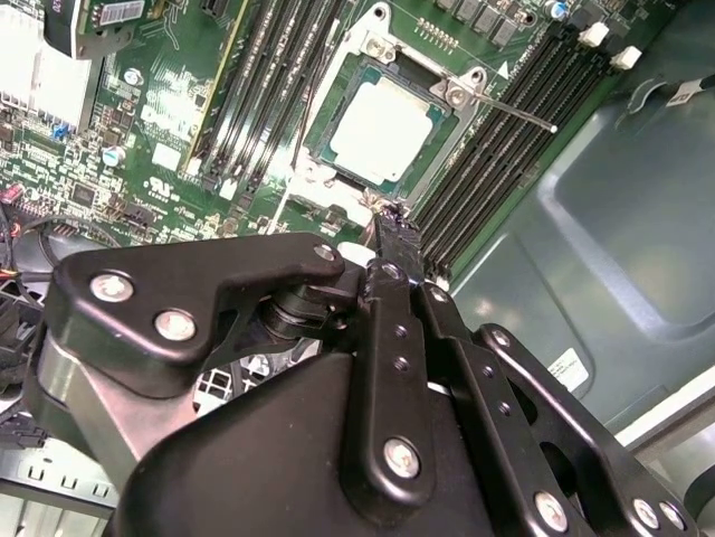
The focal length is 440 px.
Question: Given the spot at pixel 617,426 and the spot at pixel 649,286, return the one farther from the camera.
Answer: spot at pixel 649,286

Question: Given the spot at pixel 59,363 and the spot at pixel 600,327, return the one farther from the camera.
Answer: spot at pixel 600,327

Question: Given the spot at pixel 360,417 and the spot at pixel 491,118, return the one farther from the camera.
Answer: spot at pixel 491,118

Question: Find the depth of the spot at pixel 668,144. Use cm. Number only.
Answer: 18.2

